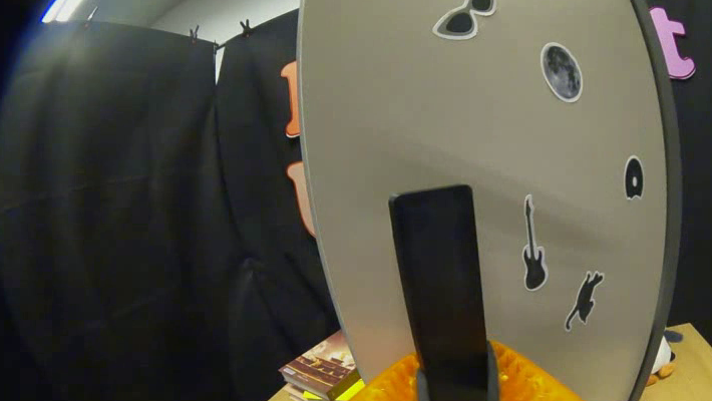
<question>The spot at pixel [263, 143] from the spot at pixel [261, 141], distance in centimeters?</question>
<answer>about 1.0 cm</answer>
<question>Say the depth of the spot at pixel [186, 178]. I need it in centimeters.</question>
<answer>about 87.5 cm</answer>
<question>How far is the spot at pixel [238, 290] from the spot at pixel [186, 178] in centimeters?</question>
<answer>about 39.8 cm</answer>
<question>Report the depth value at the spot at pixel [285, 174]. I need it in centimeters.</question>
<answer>about 89.0 cm</answer>
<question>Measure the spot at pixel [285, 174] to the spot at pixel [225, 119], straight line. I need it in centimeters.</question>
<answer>about 30.0 cm</answer>
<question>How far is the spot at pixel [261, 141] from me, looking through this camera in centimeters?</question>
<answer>about 90.9 cm</answer>
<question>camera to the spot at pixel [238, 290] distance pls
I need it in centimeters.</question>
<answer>about 93.1 cm</answer>
